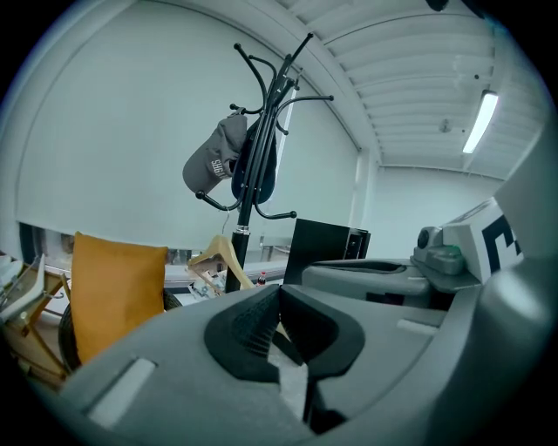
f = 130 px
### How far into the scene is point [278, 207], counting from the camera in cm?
Roughly 104.5 cm.

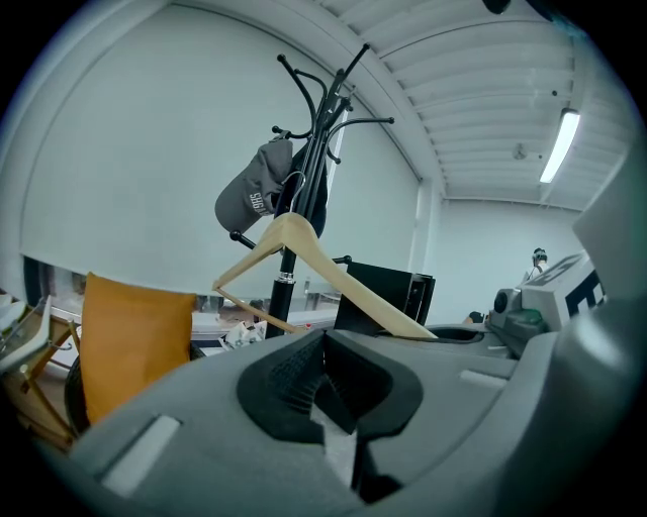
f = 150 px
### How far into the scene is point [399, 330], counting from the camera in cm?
Roughly 11.1 cm.

